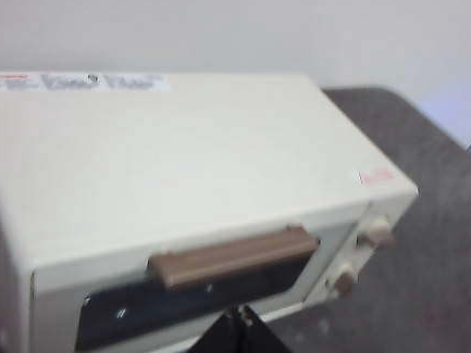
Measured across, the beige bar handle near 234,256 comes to 2.7 cm.
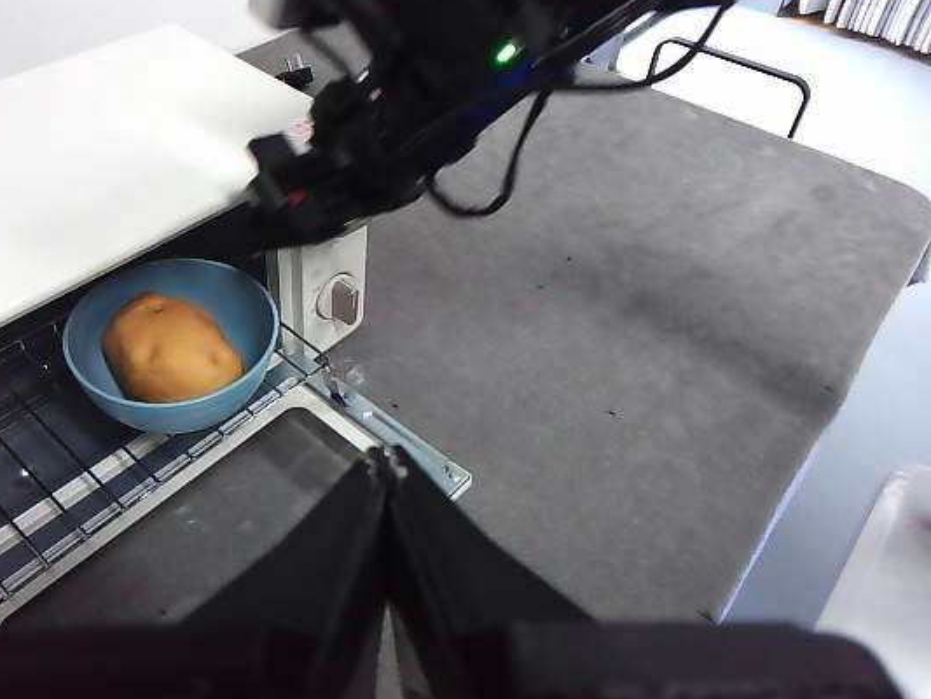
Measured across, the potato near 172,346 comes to 6.5 cm.
